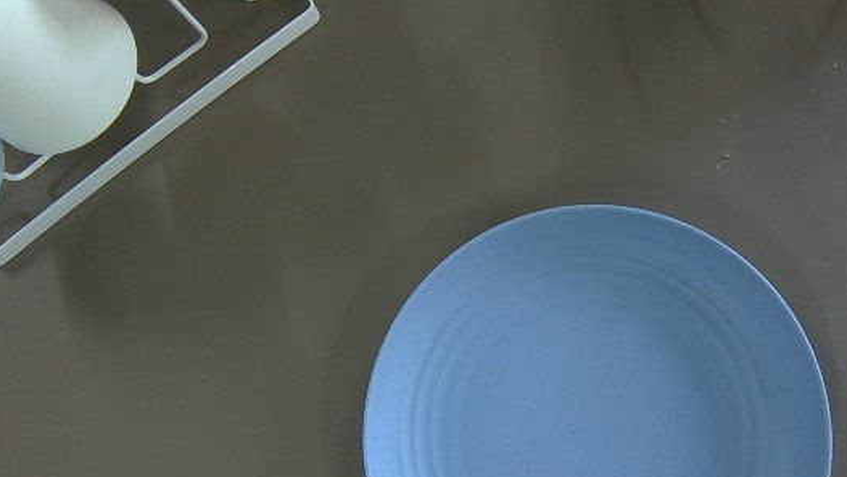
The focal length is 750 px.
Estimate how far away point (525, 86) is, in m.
0.410
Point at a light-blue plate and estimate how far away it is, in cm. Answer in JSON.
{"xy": [598, 435], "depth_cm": 38.6}
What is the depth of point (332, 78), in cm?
41.5
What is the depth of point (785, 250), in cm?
39.5
